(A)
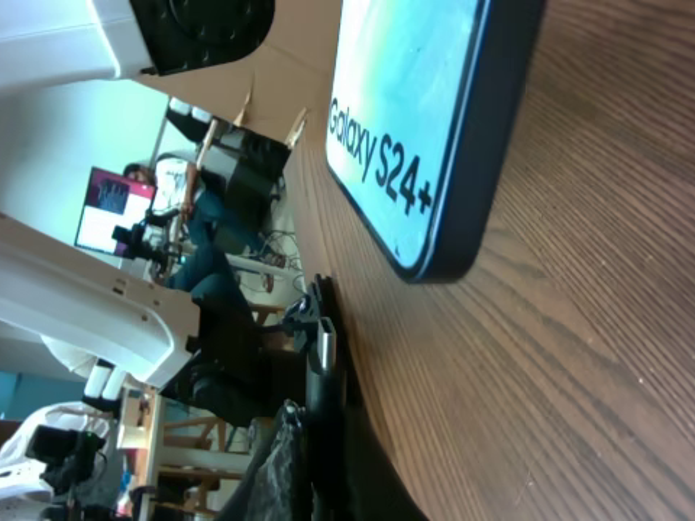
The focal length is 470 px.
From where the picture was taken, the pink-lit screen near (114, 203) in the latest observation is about 112 in away.
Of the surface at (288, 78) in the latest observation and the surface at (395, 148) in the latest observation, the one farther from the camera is the surface at (288, 78) in the latest observation.
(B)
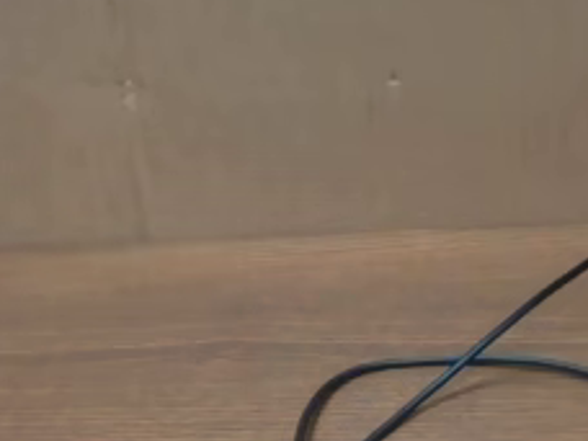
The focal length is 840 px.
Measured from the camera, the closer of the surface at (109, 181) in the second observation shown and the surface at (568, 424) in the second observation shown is the surface at (568, 424) in the second observation shown.
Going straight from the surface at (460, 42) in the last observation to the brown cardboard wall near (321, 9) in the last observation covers 4 in.
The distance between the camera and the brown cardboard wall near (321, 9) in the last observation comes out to 23 in.
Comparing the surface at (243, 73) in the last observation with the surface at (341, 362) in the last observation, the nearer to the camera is the surface at (341, 362) in the last observation.
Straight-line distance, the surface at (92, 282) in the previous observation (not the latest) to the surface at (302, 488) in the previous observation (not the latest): 13 in.
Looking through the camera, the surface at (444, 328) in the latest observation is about 19 in away.
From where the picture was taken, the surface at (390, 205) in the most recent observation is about 25 in away.
